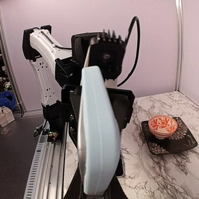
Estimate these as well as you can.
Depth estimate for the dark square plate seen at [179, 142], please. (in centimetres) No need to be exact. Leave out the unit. 47
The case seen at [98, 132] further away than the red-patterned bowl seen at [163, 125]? no
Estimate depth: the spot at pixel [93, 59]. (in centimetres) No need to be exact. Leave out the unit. 15
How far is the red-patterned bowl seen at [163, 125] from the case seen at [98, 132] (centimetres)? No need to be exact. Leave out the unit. 56
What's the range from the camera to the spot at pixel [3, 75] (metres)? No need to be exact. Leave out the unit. 1.05
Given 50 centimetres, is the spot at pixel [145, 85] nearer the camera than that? no
